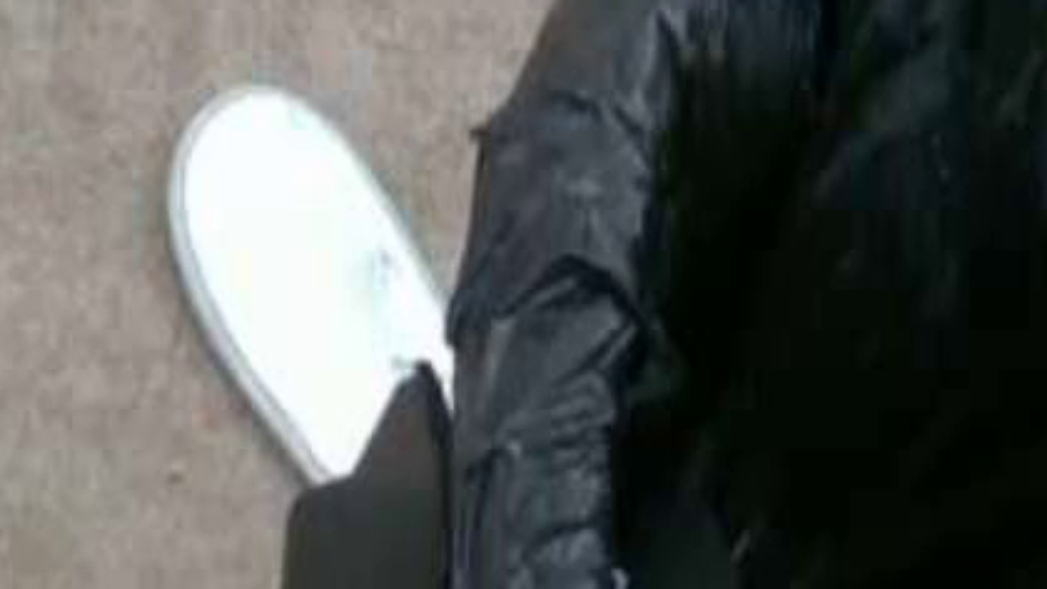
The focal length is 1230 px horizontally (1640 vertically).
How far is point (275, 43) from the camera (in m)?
0.65
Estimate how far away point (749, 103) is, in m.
0.13
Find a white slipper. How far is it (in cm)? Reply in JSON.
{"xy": [310, 285], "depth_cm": 54.7}
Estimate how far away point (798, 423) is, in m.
0.17
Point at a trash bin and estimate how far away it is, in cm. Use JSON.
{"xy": [1023, 178], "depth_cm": 15.2}
